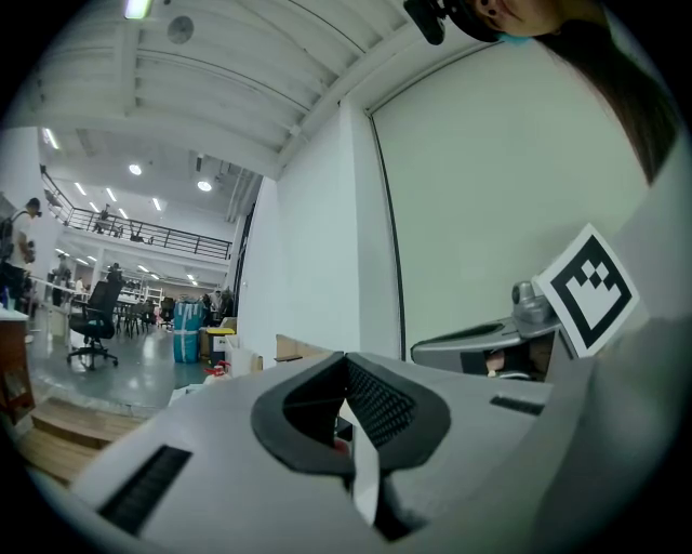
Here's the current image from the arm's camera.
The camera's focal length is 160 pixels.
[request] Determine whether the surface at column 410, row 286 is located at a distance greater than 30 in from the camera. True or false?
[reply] false
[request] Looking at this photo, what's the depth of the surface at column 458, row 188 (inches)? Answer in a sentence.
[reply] In camera coordinates, the surface at column 458, row 188 has a depth of 21 in.
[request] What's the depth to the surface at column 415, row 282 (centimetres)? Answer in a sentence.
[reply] From the lens, the surface at column 415, row 282 is about 61 cm away.
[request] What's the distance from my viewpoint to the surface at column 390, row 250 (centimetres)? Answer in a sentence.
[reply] The range from the camera to the surface at column 390, row 250 is 70 cm.
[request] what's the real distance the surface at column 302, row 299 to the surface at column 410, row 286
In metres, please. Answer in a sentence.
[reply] The real-world distance between the surface at column 302, row 299 and the surface at column 410, row 286 is approximately 0.52 m.
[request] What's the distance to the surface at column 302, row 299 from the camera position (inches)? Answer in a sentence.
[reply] The z-distance from the camera to the surface at column 302, row 299 is 32 in.
